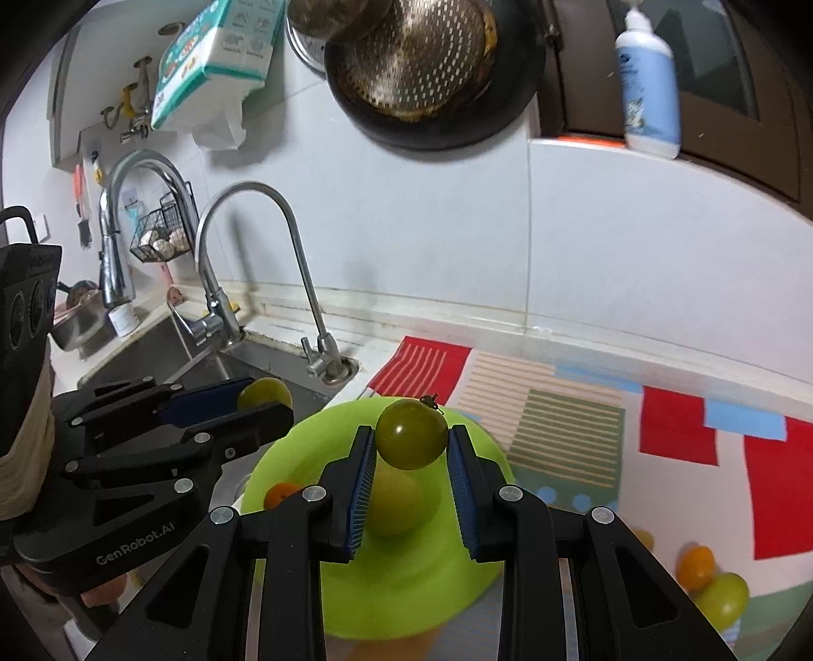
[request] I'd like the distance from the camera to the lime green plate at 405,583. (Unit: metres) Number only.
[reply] 0.167
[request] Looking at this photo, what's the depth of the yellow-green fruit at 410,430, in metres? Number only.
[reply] 0.112
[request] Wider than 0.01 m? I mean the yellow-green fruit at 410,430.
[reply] yep
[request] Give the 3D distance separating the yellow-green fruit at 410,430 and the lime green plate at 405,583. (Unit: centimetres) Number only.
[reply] 13.9
